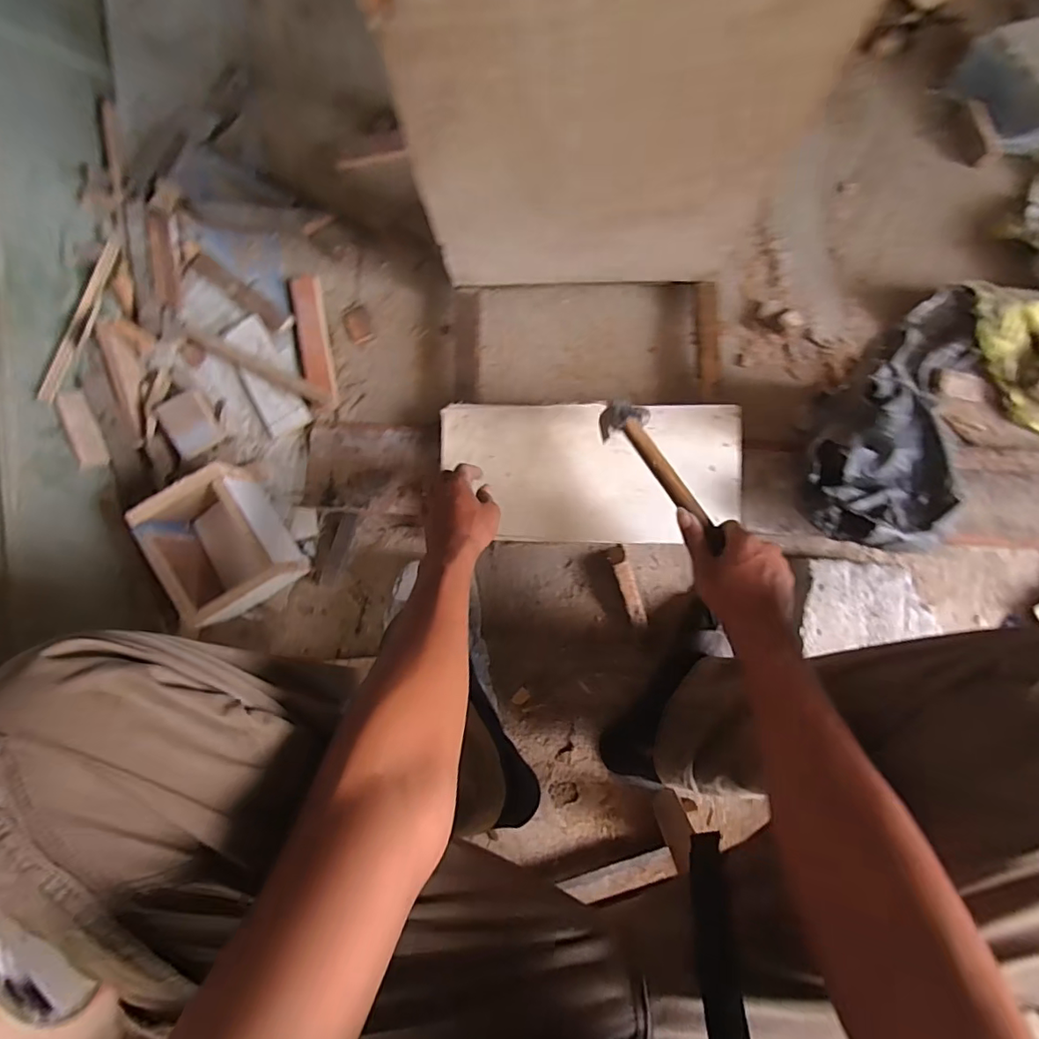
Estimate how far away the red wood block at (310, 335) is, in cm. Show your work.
Edges: (303, 274), (325, 410)
Physical span ≈ 19.4 cm
Span in pixels = sqrt((325 - 303)^2 + (410 - 274)^2) = 138 px
Focal length ≈ 540 px
Distance from the camera = focal length * physical span / span in pixels = 540 * 19.4 / 138 = 75.9 cm
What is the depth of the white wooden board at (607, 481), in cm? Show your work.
Edges: (441, 468), (741, 468)
Physical span ≈ 36.8 cm
Span in pixels = 741 - 441 = 300 px
Distance from the camera = focal length * physical span / span in pixels = 540 * 36.8 / 300 = 66.2 cm
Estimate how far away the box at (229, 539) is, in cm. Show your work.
Edges: (178, 480), (253, 609)
Physical span ≈ 19.0 cm
Span in pixels = sqrt((253 - 178)^2 + (609 - 480)^2) = 149 px
Distance from the camera = focal length * physical span / span in pixels = 540 * 19.0 / 149 = 68.9 cm
